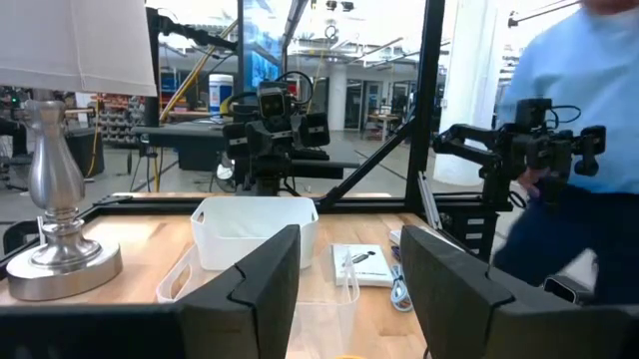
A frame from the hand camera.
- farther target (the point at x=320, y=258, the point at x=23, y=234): The point at x=23, y=234
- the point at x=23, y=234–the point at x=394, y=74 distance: 404.5 centimetres
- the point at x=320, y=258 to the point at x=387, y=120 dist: 388.1 centimetres
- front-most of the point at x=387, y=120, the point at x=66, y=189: The point at x=66, y=189
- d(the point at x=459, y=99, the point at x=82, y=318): 367.3 centimetres
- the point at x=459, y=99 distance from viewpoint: 330.1 centimetres
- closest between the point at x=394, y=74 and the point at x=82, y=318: The point at x=82, y=318
